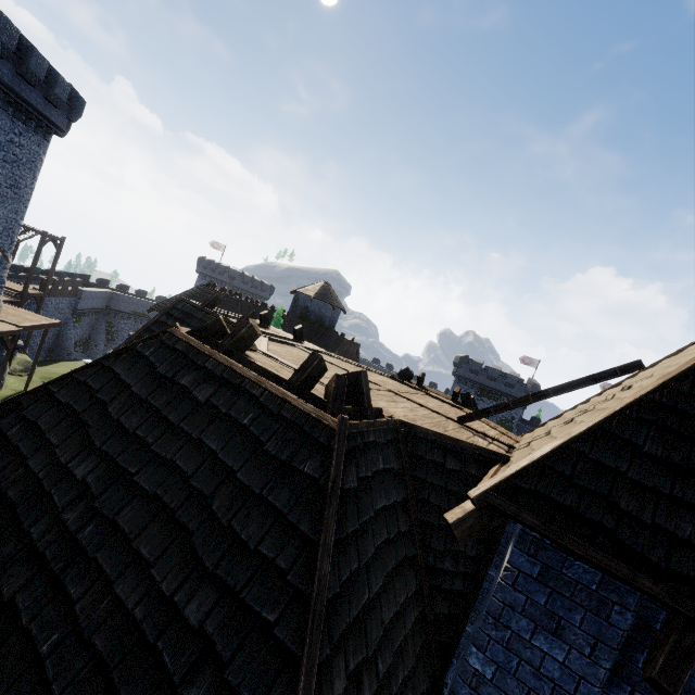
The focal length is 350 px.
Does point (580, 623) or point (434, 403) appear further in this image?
point (434, 403)

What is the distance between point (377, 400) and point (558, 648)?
3.56 metres

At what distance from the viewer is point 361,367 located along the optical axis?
34.5 feet

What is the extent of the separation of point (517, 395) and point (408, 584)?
49.7m

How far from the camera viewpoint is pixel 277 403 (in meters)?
3.54

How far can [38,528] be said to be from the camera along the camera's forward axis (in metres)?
3.19

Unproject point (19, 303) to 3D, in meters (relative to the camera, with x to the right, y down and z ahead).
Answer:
(-29.79, -3.99, 31.52)

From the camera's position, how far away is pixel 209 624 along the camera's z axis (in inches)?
95.7

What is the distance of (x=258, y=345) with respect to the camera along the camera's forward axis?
6.19m

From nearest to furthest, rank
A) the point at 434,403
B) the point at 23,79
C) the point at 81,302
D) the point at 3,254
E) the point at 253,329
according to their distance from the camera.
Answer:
the point at 253,329 < the point at 434,403 < the point at 23,79 < the point at 3,254 < the point at 81,302

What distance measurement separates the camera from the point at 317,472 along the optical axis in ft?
9.79

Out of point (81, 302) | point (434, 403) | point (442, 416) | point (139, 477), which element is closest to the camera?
point (139, 477)

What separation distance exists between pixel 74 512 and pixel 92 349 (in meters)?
58.0

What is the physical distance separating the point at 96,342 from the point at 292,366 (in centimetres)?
5782

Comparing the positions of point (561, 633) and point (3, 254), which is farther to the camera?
point (3, 254)

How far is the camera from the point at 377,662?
290 centimetres

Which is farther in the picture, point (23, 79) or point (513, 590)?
point (23, 79)

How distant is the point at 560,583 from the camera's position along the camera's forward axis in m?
3.23

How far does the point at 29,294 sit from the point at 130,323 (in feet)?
75.6

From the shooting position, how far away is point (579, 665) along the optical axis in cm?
308

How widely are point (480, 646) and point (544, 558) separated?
1.12 meters

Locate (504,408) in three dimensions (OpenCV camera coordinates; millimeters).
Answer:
(2845, 1112, 6301)

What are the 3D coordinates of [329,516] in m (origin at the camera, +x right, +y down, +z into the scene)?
(-0.14, 1.32, 2.71)
